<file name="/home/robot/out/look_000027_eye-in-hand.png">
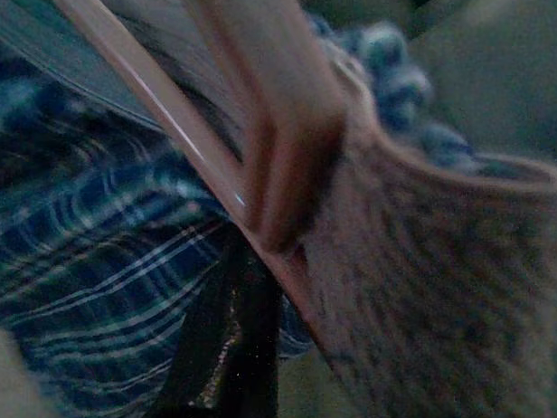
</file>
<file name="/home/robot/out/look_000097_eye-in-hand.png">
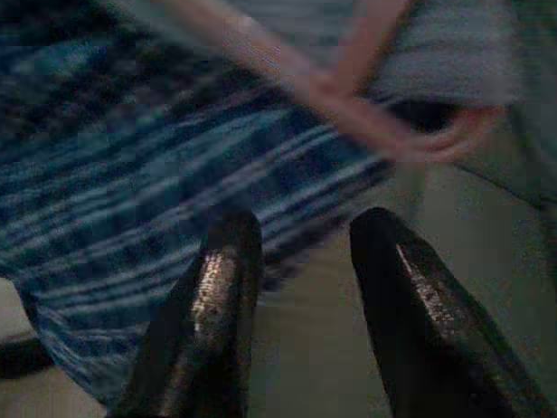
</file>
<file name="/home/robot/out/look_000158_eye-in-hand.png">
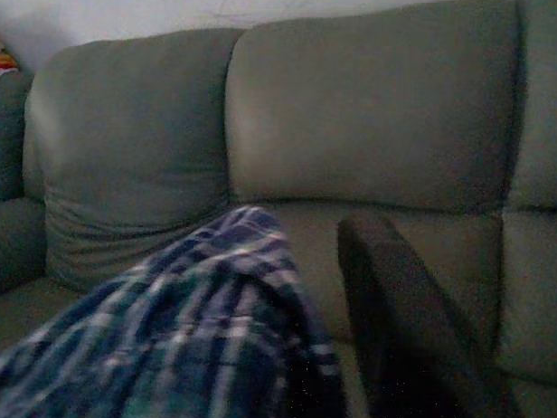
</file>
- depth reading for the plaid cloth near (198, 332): 9 centimetres
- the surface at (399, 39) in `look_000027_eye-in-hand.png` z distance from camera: 8 centimetres
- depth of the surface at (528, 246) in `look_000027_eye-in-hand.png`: 5 centimetres
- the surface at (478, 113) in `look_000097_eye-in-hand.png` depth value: 8 centimetres
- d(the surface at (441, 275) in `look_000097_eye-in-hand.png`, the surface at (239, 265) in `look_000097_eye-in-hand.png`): 4 centimetres
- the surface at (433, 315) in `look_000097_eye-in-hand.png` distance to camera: 6 centimetres
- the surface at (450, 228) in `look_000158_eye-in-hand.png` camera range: 63 centimetres
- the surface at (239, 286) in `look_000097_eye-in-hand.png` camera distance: 7 centimetres
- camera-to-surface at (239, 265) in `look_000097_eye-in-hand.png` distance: 7 centimetres
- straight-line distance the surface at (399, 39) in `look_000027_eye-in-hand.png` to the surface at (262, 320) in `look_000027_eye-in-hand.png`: 7 centimetres
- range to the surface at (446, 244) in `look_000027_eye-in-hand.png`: 6 centimetres
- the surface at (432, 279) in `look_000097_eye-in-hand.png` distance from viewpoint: 7 centimetres
